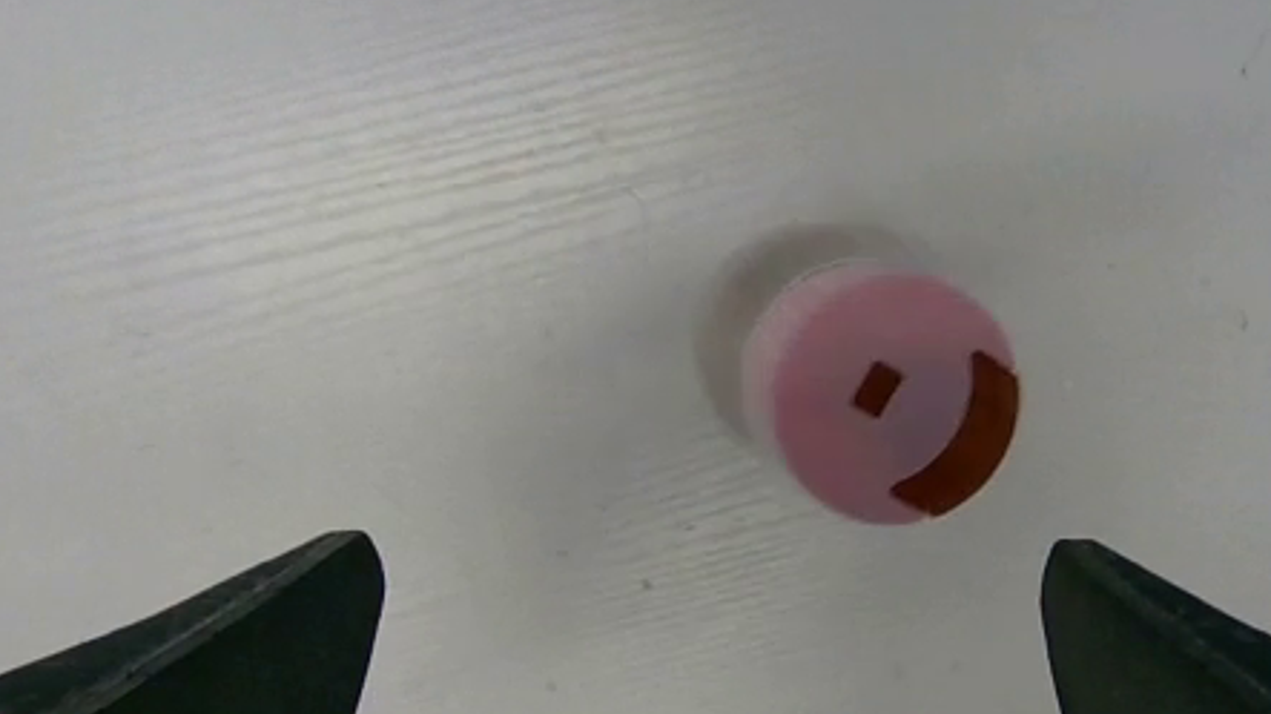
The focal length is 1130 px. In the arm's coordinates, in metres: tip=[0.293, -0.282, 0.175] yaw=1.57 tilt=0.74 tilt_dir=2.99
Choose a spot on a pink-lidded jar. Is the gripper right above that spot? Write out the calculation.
Pink-lidded jar: pixel (885, 400)
Going straight down, the gripper lands at: (651, 409)
Error right in the image ≈ 0.035 m
Error up in the image ≈ 0.015 m
Image right, in the arm's axes = (cos(yaw), sin(yaw)) = (cos(1.57), sin(1.57)) = (0.001, 1.000)
Image up, in the arm's axes = (-sin(yaw), cos(yaw)) = (-1.000, 0.001)
Move = error right × image right + error up × image up = 0.035 × (0.001, 1.000) + 0.015 × (-1.000, 0.001) = (-0.015, 0.035) m
Goal = tip + move = (0.293, -0.282) + (-0.015, 0.035) = (0.278, -0.247) m
Length of the move = √((-0.015)² + 0.035²) = 0.038 m
Lined up (within 0.02 m)? 0.038 ≥ 0.02, so no
